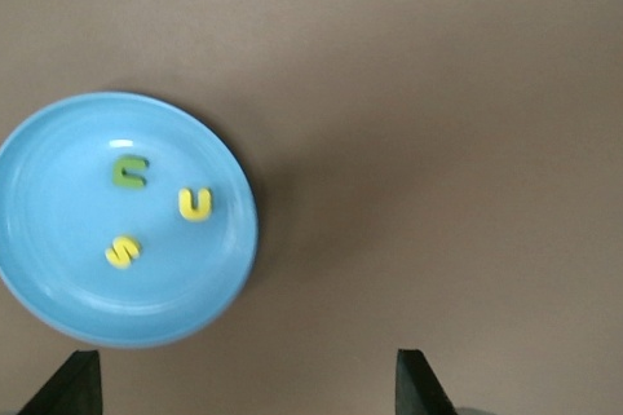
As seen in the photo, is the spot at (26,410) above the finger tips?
No

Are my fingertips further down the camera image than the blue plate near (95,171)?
Yes

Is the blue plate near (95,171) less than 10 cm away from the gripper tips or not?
No

